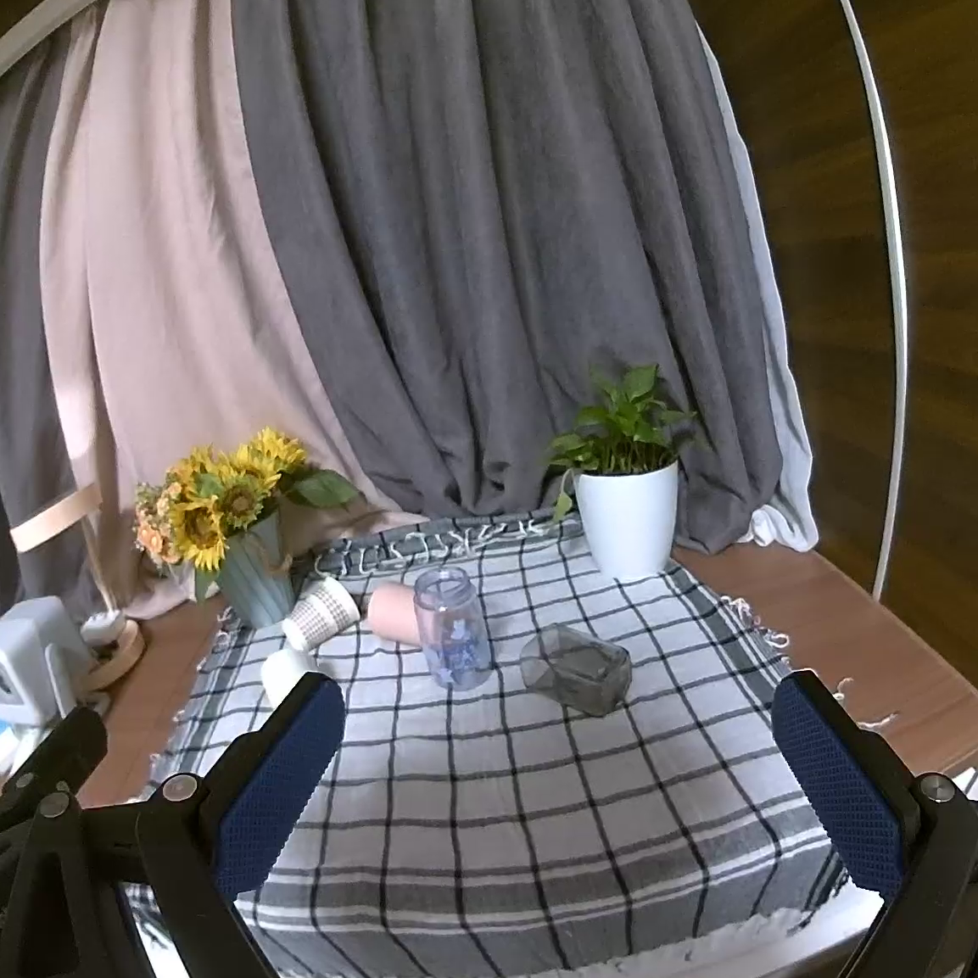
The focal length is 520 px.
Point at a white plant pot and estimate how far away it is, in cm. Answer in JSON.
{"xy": [627, 511], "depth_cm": 64.9}
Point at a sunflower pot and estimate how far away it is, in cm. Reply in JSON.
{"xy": [254, 572], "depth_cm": 64.7}
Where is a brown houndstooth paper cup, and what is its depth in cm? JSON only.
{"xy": [326, 607], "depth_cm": 62.8}
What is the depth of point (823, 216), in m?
0.497
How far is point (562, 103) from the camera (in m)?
0.526
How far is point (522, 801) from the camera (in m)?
0.392
